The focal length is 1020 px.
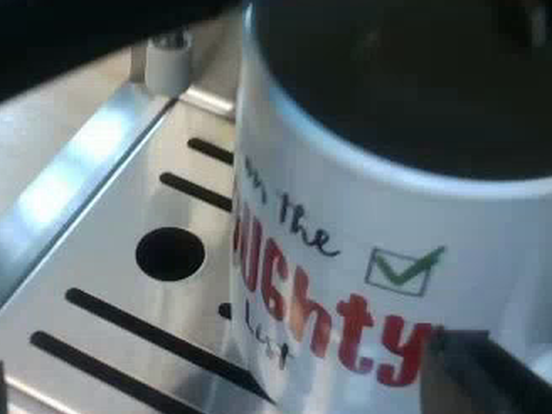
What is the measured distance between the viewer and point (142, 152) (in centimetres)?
29.7

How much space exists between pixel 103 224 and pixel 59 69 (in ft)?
0.49

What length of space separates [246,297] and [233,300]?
20 mm

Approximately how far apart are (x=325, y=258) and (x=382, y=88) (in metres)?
0.03

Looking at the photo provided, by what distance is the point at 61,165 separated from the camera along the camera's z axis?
0.968 ft

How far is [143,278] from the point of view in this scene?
0.27 meters

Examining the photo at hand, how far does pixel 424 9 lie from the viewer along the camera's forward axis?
189mm

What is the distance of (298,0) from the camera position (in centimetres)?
18.9

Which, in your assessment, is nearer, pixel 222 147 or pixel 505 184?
pixel 505 184

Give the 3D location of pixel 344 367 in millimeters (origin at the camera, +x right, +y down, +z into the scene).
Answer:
(14, 33, 216)

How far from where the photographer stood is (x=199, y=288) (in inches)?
10.55

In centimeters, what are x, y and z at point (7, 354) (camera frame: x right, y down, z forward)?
(-6.6, 3.6, 25.1)

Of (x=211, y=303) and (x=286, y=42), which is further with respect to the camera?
(x=211, y=303)

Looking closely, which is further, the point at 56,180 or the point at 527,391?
the point at 56,180

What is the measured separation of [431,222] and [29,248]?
0.443 feet

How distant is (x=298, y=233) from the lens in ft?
0.63

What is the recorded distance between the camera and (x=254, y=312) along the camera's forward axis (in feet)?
0.75
